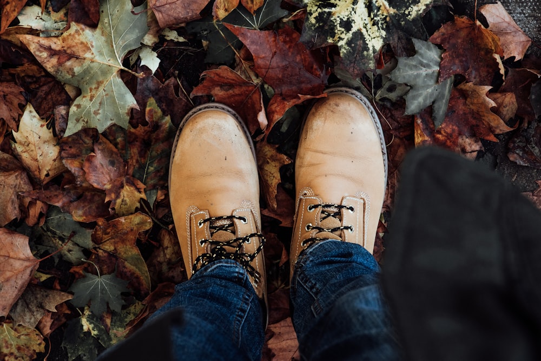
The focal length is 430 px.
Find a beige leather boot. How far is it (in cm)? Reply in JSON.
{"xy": [217, 192], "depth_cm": 55.6}
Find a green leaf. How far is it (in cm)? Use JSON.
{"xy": [424, 80], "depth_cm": 50.9}
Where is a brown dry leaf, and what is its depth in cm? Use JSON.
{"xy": [282, 67], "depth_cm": 50.6}
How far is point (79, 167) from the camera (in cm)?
53.2
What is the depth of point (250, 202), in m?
0.560
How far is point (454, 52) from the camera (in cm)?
50.9
